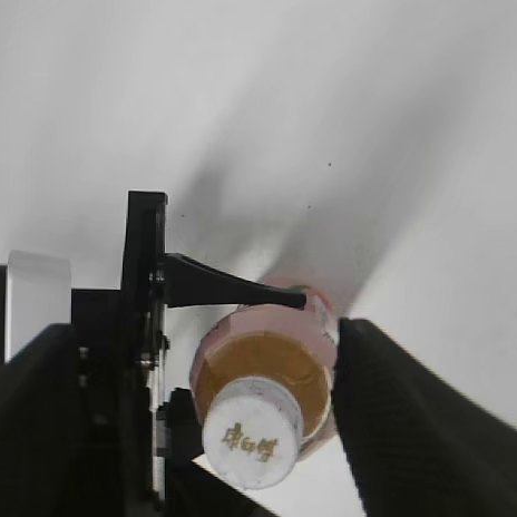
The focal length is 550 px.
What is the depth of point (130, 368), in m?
0.238
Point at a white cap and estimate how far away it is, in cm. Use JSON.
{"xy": [253, 418], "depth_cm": 15.4}
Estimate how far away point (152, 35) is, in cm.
39.0
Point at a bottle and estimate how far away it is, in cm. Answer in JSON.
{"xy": [263, 364], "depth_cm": 18.9}
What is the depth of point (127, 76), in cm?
39.5
